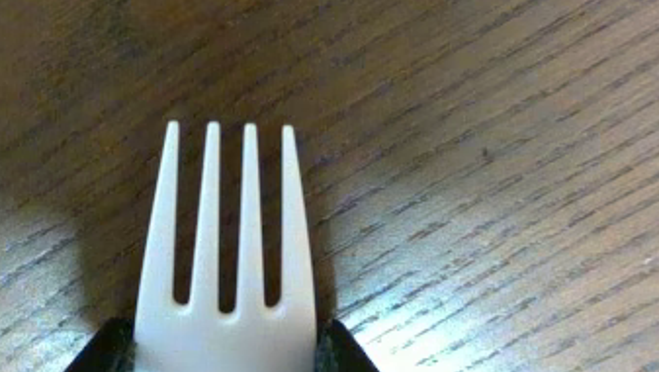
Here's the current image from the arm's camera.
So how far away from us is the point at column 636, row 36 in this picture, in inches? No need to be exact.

3

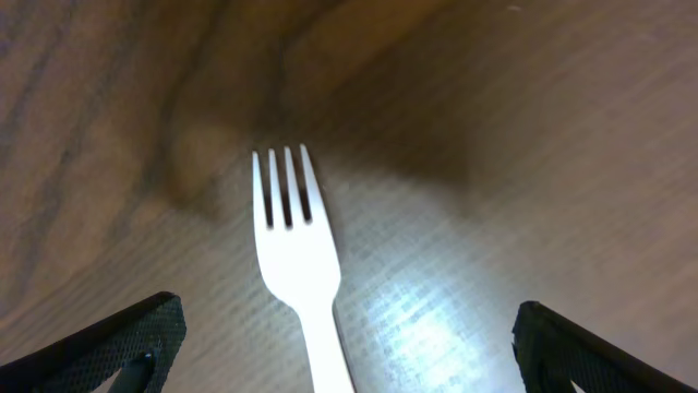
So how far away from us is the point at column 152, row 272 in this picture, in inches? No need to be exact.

5

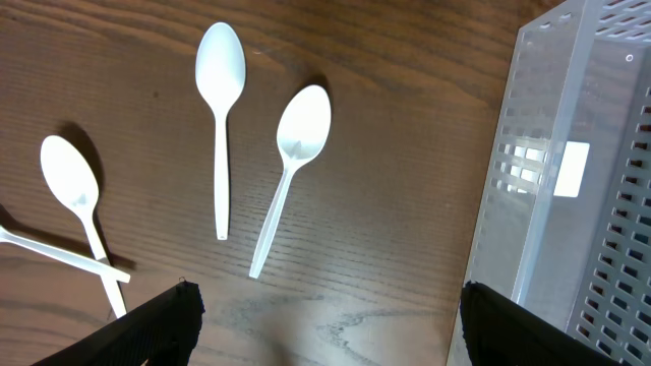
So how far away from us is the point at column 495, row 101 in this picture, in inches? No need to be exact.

10

